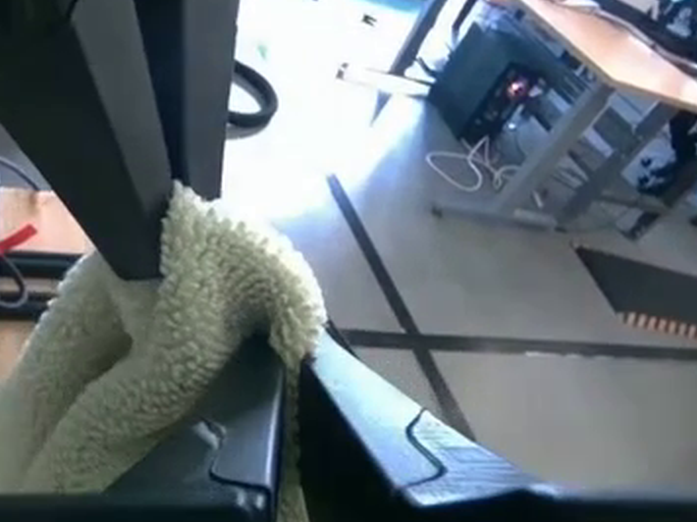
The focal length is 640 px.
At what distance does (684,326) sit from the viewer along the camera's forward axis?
3.22m

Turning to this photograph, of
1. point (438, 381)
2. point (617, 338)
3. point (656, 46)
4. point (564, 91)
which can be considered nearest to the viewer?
point (438, 381)

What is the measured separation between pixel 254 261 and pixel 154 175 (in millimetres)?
20

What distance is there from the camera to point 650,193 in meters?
3.77

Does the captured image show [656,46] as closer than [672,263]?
Yes

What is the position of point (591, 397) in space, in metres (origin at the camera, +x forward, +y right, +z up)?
(2.467, 0.854, -0.490)

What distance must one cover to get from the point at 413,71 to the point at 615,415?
2518 millimetres

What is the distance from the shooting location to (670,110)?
3.11 meters

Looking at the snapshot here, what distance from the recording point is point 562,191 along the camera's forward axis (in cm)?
345.0

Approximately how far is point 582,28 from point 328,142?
1147 millimetres

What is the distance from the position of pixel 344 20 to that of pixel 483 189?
5.967 ft

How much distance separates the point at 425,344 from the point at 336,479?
2.19 meters

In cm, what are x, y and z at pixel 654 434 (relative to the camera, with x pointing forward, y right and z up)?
(247.9, 106.8, -61.8)

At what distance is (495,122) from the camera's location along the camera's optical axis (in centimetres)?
387.4

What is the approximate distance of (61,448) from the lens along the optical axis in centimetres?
10.2

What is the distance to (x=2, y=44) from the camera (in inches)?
3.06

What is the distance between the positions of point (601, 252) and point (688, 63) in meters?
0.94

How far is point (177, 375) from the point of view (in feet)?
0.32

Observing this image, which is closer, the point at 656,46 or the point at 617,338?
the point at 617,338

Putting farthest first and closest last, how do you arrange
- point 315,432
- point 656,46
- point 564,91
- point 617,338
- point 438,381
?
point 564,91 > point 656,46 > point 617,338 > point 438,381 > point 315,432

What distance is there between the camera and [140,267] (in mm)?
94

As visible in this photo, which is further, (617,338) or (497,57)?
(497,57)

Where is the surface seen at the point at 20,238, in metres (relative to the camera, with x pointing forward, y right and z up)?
(0.602, -0.332, 0.023)
